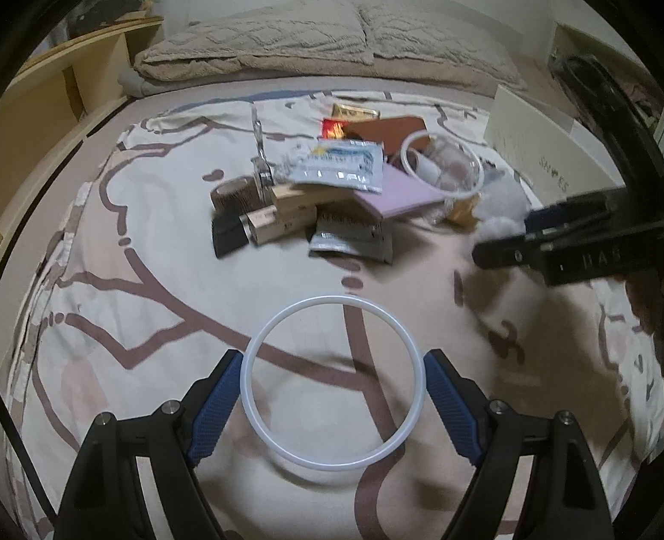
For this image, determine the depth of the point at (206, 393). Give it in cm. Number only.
7.6

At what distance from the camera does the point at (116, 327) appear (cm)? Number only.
13.8

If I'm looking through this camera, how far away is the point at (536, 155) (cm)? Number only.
26.8

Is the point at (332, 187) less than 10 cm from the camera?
No.

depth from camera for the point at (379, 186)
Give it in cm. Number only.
17.6

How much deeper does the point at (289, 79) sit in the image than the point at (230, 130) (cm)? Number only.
23.6

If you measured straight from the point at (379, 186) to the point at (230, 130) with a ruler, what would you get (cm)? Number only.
26.0

